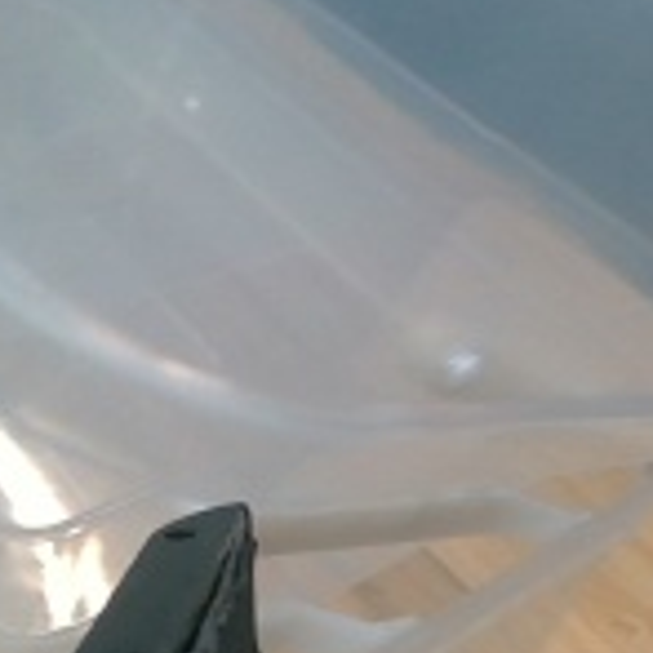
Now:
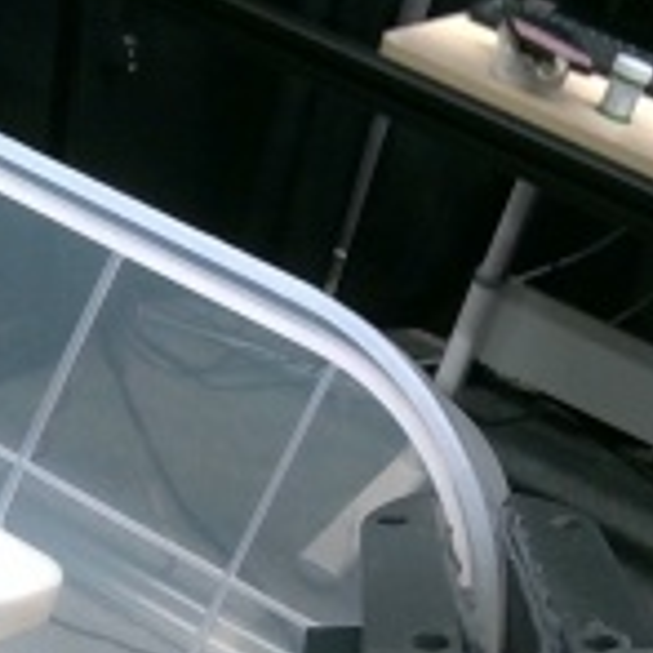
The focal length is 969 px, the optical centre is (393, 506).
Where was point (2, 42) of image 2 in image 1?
out of view
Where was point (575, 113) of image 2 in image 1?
out of view
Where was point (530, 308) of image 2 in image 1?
out of view
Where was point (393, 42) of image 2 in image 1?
out of view
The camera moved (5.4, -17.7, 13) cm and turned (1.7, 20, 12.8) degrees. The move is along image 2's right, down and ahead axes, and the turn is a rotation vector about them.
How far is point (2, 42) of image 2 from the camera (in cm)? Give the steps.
Match in image 1: out of view, so can't triangulate
Estimated depth ≈ 150.8 cm
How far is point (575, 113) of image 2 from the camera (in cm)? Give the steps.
Match in image 1: out of view, so can't triangulate
Estimated depth ≈ 95.0 cm
